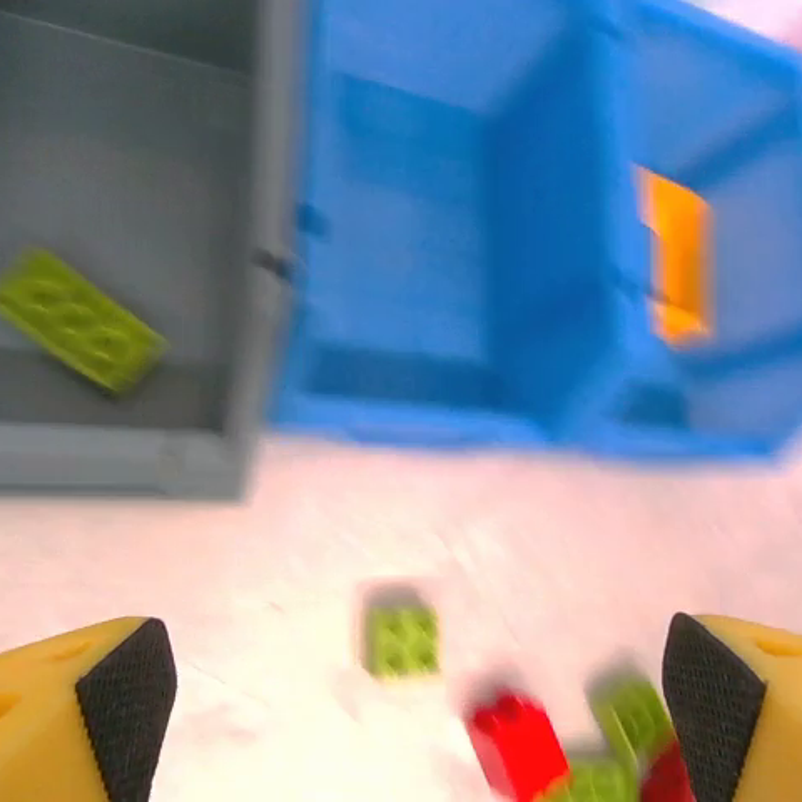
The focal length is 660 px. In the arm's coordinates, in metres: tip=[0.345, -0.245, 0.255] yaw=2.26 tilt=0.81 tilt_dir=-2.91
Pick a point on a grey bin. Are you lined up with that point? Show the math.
Grey bin: at (72, 455)
Where the gripper would land, going straight down: (195, 599)
Gap right in the picture ≈ -0.055 m
Gap up in the picture ≈ 0.053 m
Picture right, in the arm's axes = (cos(yaw), sin(yaw)) = (cos(2.26), sin(2.26)) = (-0.636, 0.772)
Picture up, in the arm's axes = (-sin(yaw), cos(yaw)) = (-0.772, -0.636)
Move = gap right × picture right + gap up × picture up = -0.055 × (-0.636, 0.772) + 0.053 × (-0.772, -0.636) = (-0.006, -0.076) m
New position = tip + move = (0.345, -0.245) + (-0.006, -0.076) = (0.339, -0.321) m
Length of the move = √((-0.006)² + (-0.076)²) = 0.076 m
Lined up (within 0.02 m)? 0.076 ≥ 0.02, so no
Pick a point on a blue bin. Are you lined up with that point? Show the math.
Blue bin: at (388, 411)
Where the gripper would land, going straight down: (195, 599)
Gap right in the picture ≈ 0.069 m
Gap up in the picture ≈ 0.082 m
Picture right, in the arm's axes = (cos(yaw), sin(yaw)) = (cos(2.26), sin(2.26)) = (-0.636, 0.772)
Picture up, in the arm's axes = (-sin(yaw), cos(yaw)) = (-0.772, -0.636)
Move = gap right × picture right + gap up × picture up = 0.069 × (-0.636, 0.772) + 0.082 × (-0.772, -0.636) = (-0.107, 0.001) m
New position = tip + move = (0.345, -0.245) + (-0.107, 0.001) = (0.238, -0.244) m
Length of the move = √((-0.107)² + 0.001²) = 0.107 m
Lined up (within 0.02 m)? 0.107 ≥ 0.02, so no
